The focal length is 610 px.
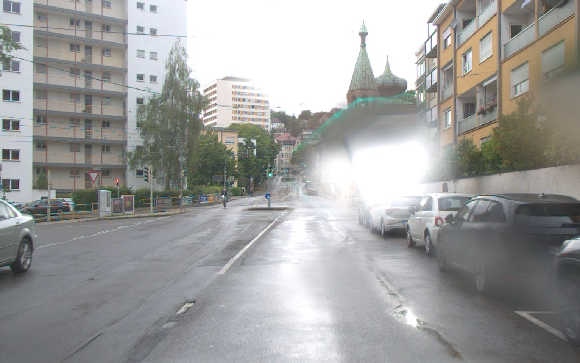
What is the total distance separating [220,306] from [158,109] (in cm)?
6526

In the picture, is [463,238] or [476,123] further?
[476,123]

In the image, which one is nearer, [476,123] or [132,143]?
[476,123]

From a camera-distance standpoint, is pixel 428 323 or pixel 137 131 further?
pixel 137 131

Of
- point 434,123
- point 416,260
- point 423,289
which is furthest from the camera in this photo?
point 434,123

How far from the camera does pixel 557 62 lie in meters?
25.7

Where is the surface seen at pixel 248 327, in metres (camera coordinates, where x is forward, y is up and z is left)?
(7.55, -1.72, 0.51)

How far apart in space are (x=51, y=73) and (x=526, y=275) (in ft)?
231

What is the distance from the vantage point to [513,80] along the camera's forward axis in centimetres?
3090

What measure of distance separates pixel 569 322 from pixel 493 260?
2.36 metres

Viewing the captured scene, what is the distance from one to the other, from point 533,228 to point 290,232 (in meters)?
16.3

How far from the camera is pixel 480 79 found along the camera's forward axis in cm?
3618

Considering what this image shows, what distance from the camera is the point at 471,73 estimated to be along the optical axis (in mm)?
38140

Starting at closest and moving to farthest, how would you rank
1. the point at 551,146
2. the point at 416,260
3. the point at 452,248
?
the point at 452,248 < the point at 416,260 < the point at 551,146

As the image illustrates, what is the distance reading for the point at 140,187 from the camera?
74.4 meters

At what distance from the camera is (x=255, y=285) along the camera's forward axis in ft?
36.1

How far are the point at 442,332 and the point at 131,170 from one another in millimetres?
66491

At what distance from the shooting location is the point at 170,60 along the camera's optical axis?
71470 millimetres

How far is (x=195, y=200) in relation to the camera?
71.6 meters

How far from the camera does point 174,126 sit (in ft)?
227

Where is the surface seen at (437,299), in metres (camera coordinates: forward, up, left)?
(9.31, -1.73, -2.27)

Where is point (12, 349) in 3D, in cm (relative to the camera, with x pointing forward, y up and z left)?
(666, -172, 299)

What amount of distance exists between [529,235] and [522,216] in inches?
14.7
